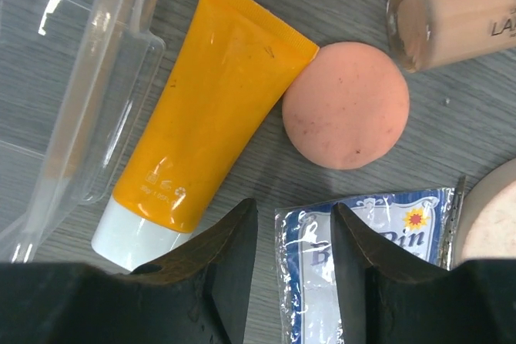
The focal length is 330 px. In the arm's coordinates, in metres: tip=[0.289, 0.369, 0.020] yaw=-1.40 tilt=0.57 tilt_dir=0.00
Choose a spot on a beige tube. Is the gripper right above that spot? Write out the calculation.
Beige tube: pixel (456, 19)
Spot straight below the gripper: (291, 203)
Error right in the picture ≈ 0.052 m
Error up in the picture ≈ 0.076 m
Picture right, in the arm's axes = (cos(yaw), sin(yaw)) = (cos(-1.40), sin(-1.40)) = (0.170, -0.985)
Picture up, in the arm's axes = (-sin(yaw), cos(yaw)) = (0.985, 0.170)
Move = error right × picture right + error up × picture up = 0.052 × (0.170, -0.985) + 0.076 × (0.985, 0.170) = (0.084, -0.038) m
New position = tip + move = (0.289, 0.369) + (0.084, -0.038) = (0.373, 0.331) m
Distance to move = √(0.084² + (-0.038)²) = 0.092 m
Lined up (within 0.02 m)? 0.092 ≥ 0.02, so no
